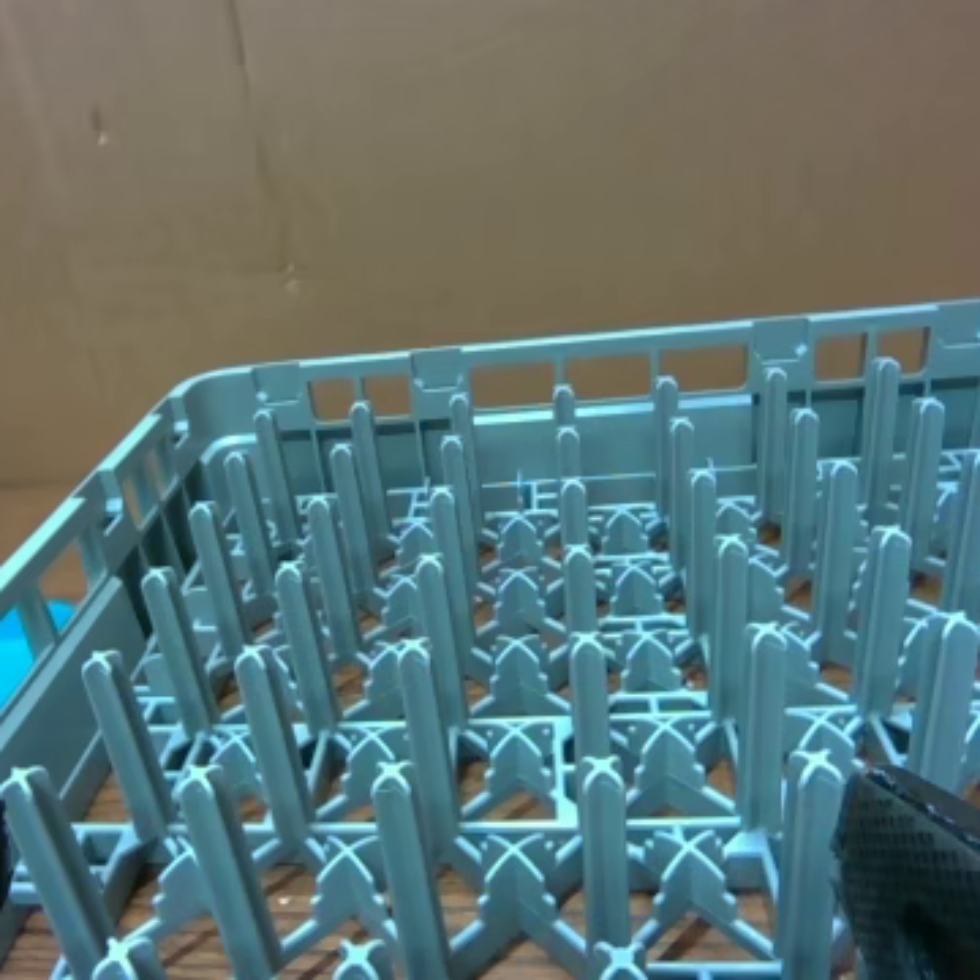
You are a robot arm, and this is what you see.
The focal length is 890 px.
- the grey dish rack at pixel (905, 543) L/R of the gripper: right
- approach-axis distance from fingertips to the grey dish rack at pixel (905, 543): 0.19 m
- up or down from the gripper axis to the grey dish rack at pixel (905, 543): down
